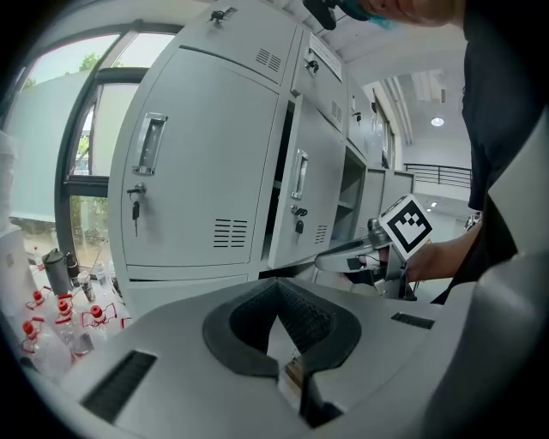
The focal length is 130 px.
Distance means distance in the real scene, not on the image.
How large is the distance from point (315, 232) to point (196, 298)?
1.203ft

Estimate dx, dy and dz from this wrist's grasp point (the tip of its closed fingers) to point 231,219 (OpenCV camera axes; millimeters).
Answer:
(-99, -50, 150)

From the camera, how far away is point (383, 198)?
1.812 ft

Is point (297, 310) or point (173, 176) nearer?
point (297, 310)

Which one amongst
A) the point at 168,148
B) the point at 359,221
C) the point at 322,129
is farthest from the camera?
the point at 359,221

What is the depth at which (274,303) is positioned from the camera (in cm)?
9.6

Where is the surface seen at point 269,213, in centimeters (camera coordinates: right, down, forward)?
(-1.4, -1.2, 32.7)

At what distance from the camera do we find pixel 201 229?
0.231 meters

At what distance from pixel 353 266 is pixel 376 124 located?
1.040m

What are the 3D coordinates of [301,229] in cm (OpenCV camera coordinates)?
(5.4, 2.3, 26.5)

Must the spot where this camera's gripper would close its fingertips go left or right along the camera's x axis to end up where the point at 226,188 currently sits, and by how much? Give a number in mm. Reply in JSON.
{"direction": "left", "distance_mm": 104}

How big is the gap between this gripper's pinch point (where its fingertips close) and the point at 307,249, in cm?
28.8

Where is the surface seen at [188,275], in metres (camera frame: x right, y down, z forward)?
(-0.181, 0.119, 0.227)

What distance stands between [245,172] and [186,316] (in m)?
0.254

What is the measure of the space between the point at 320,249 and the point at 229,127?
450 mm

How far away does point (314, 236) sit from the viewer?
0.392m

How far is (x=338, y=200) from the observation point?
1.544 ft

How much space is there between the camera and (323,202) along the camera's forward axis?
15.46 inches

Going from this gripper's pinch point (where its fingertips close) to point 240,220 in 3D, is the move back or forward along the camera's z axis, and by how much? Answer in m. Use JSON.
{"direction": "forward", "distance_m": 0.161}

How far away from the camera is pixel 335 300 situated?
0.071 metres

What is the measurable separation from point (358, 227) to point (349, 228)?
6.5 cm

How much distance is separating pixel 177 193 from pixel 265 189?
177mm

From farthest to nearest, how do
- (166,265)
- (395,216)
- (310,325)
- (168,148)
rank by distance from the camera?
(166,265)
(168,148)
(395,216)
(310,325)

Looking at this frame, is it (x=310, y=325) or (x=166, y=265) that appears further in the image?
(x=166, y=265)

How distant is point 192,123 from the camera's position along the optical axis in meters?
0.183

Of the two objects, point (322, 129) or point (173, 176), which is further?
point (322, 129)

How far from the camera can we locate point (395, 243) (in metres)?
0.130
